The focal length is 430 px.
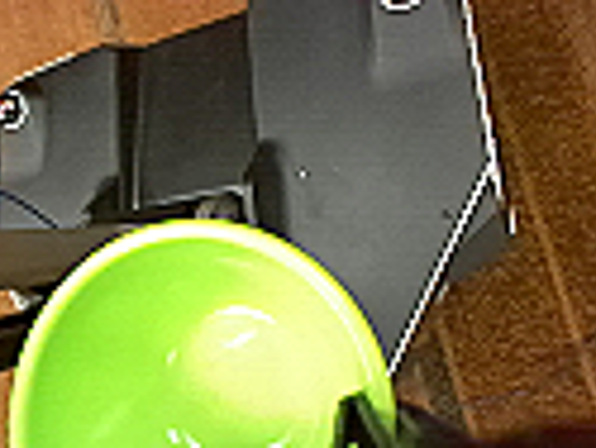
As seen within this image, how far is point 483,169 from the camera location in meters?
0.387

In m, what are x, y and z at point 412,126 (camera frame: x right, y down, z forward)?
(0.112, -0.096, 0.417)

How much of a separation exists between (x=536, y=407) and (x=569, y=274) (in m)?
0.207

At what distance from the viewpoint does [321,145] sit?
44.7cm

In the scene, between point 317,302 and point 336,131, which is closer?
point 317,302

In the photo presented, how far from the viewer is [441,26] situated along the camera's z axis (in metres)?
0.414

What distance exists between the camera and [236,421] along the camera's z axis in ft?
0.564

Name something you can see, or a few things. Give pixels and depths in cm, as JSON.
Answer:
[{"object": "lime green bowl", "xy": [202, 345], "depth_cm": 18.0}]

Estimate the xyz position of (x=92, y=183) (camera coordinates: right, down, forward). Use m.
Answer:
(-0.262, -0.052, 0.558)

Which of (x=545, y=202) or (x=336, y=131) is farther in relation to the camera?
(x=545, y=202)

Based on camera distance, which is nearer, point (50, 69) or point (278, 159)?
point (278, 159)

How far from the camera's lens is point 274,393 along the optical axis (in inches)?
6.78

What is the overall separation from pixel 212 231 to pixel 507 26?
2.195 ft

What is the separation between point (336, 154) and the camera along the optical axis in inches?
17.34

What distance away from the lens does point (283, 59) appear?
47.0 cm

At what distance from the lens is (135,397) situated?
0.571ft

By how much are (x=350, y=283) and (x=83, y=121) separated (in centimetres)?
41.6
